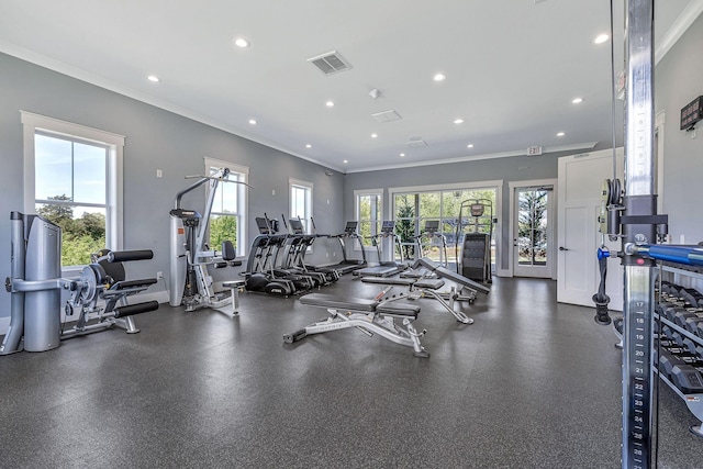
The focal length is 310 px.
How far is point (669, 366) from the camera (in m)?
2.148
